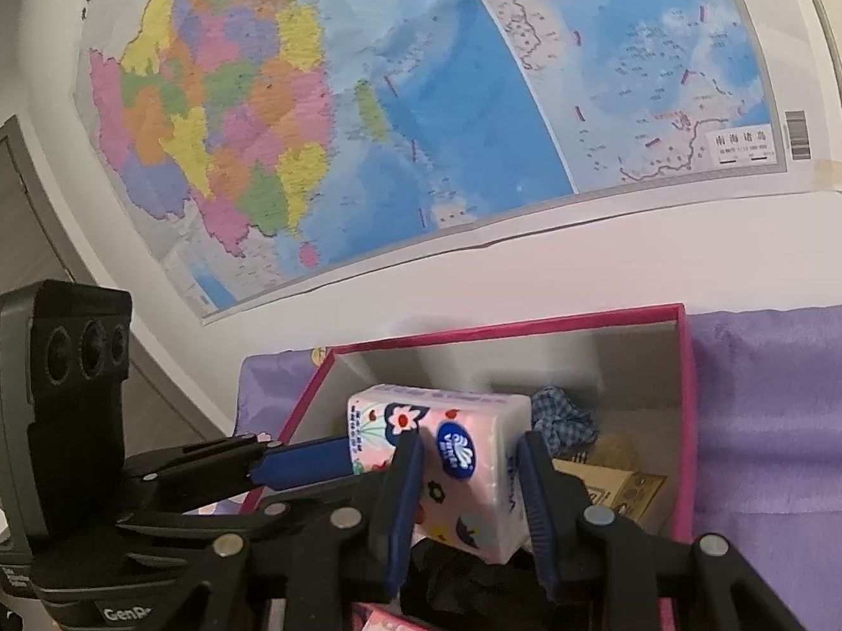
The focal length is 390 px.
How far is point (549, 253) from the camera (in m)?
0.26
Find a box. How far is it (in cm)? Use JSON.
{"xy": [626, 366], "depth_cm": 22.4}
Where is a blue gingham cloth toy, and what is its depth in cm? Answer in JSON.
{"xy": [566, 426], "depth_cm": 24.7}
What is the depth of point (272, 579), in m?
0.06
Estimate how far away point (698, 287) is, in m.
0.23
